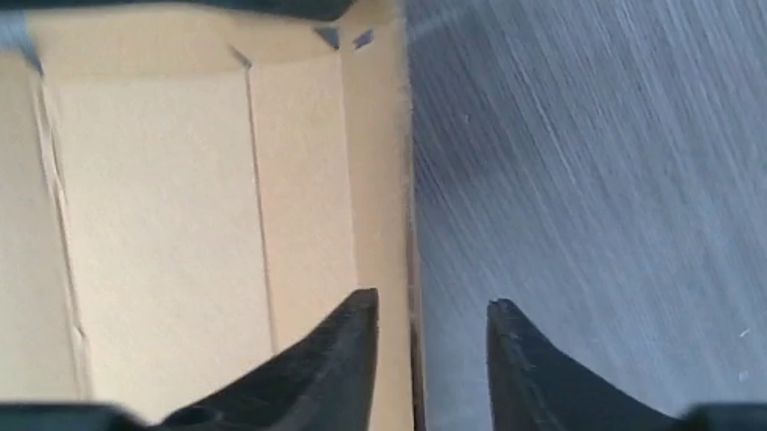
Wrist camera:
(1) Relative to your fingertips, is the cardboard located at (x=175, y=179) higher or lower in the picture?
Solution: Higher.
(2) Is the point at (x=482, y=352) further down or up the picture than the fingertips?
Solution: Down.
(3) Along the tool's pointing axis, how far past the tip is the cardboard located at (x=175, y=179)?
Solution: About 0.11 meters.
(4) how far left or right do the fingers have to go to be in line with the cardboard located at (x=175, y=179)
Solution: Left 0.11 meters.
